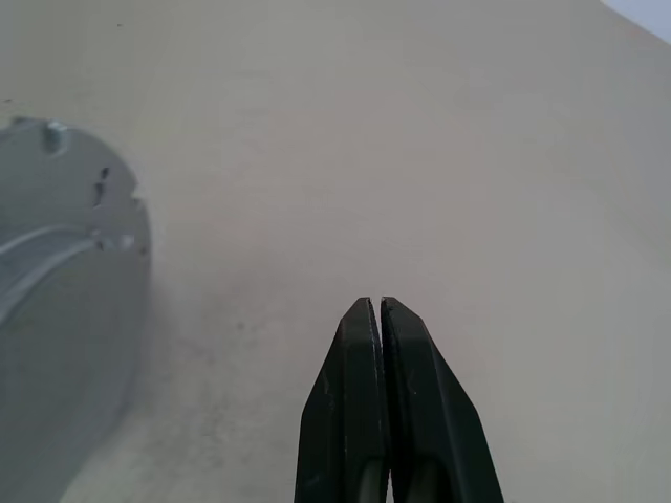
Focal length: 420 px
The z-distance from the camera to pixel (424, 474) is 60 mm.
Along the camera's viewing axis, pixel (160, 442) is 131 mm out.
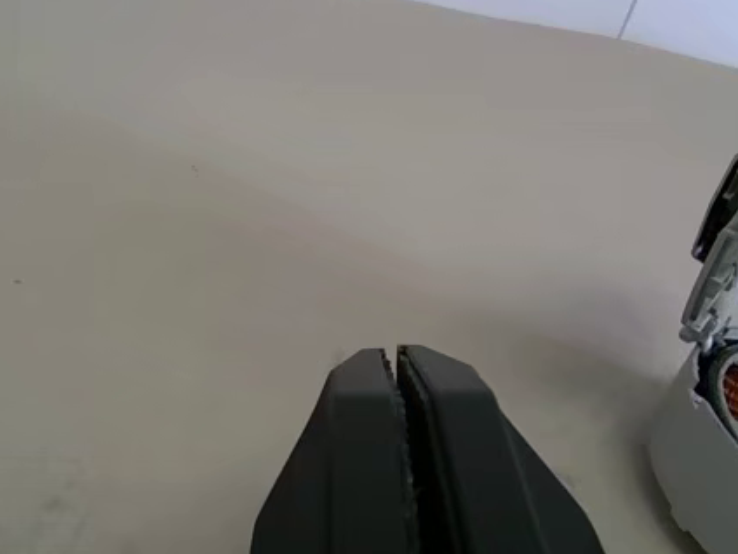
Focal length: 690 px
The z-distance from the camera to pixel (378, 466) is 65 mm.
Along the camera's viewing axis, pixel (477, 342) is 202 mm out.
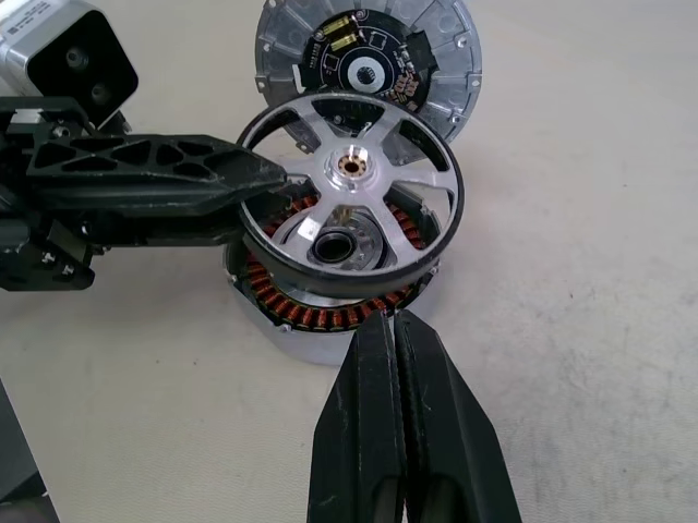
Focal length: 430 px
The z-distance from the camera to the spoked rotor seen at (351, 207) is 147 mm.
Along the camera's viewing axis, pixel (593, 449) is 143 mm out.
